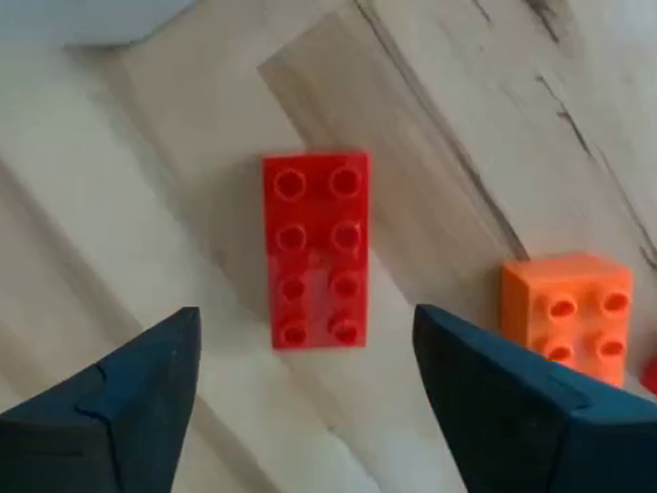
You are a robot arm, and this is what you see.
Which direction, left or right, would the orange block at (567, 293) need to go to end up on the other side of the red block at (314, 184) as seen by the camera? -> left
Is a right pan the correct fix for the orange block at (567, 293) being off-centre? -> yes
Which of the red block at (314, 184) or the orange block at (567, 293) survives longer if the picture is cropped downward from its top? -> the orange block
